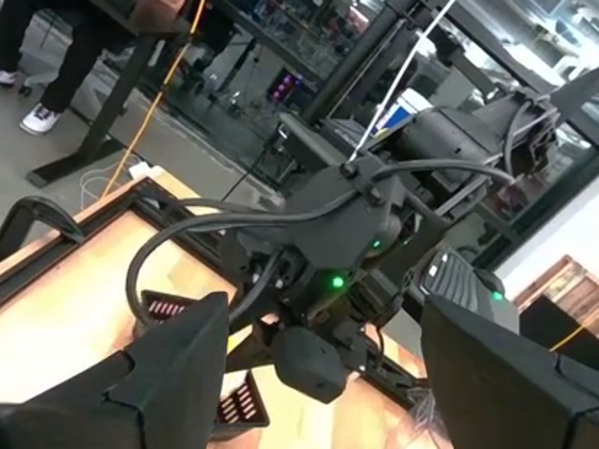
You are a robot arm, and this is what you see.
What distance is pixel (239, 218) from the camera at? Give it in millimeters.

Roughly 326 mm from the viewpoint.

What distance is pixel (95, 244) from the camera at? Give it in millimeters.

Roughly 572 mm from the viewpoint.

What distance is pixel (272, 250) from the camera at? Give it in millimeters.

Roughly 338 mm from the viewpoint.

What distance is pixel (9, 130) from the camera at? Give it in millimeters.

Roughly 2175 mm from the viewpoint.

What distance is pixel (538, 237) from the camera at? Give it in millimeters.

Roughly 3542 mm from the viewpoint.

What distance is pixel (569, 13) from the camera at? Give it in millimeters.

Roughly 3380 mm from the viewpoint.

